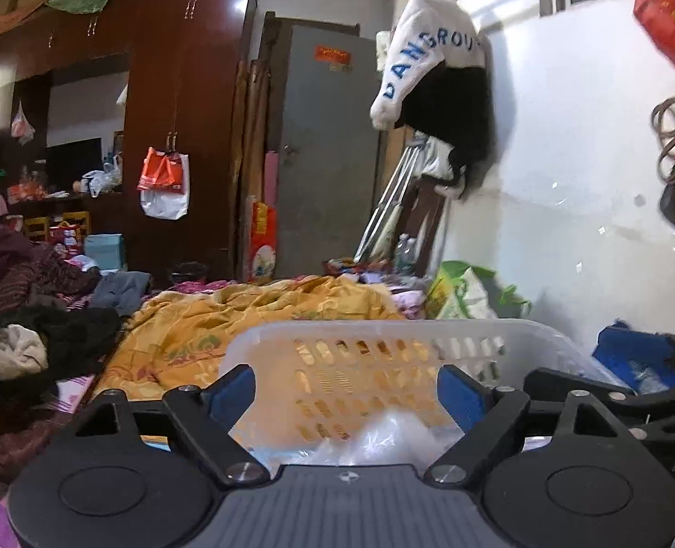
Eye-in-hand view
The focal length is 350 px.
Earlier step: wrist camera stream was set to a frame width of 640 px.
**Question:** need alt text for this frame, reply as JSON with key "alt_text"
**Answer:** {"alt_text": "Black gripper in front of a pale slotted plastic basket in a cluttered room with a yellow quilt and a grey door"}

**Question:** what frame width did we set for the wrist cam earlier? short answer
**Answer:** 640 px

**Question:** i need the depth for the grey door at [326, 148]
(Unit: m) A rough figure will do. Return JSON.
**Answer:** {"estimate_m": 2.5}

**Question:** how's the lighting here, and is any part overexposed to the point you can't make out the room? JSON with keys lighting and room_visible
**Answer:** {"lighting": "indoor, moderate, with some glare on the right wall", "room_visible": true}

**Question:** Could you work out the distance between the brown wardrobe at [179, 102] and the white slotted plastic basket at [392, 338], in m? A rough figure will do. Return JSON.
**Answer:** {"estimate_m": 2.3}

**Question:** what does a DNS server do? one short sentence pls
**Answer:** It translates domain names into IP addresses.

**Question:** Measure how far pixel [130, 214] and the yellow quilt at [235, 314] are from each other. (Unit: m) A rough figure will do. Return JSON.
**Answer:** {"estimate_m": 1.6}

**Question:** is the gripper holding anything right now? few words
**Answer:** No, nothing visibly held

